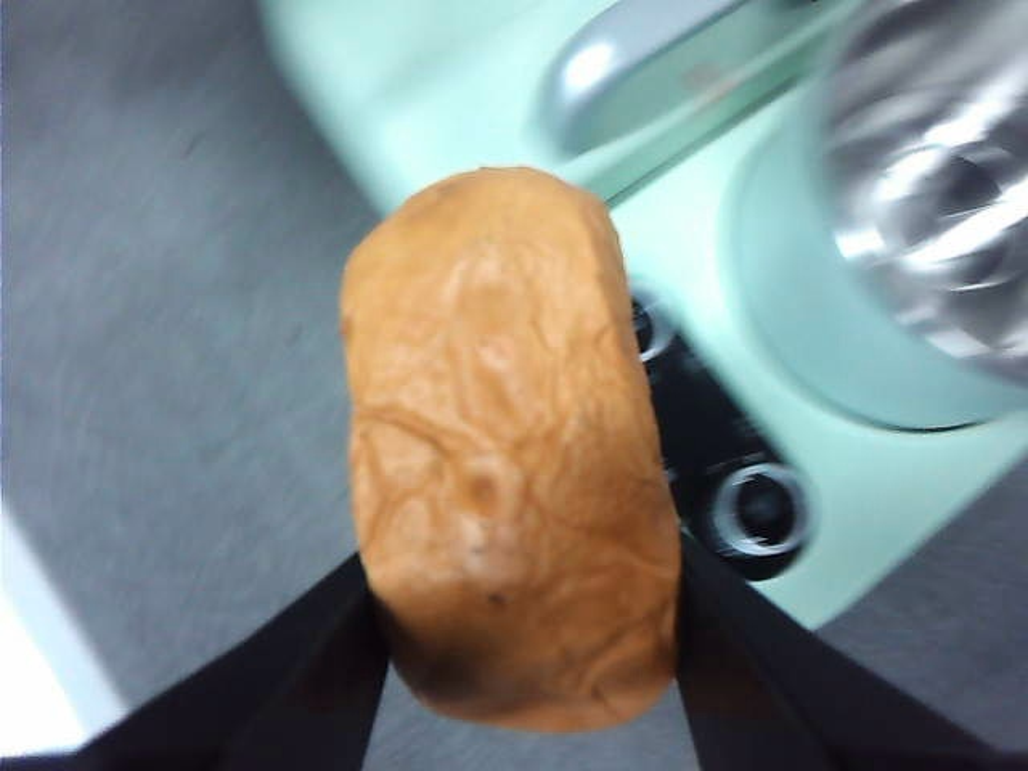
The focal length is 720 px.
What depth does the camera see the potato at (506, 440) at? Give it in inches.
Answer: 3.9 inches
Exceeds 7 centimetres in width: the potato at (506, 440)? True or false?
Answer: false
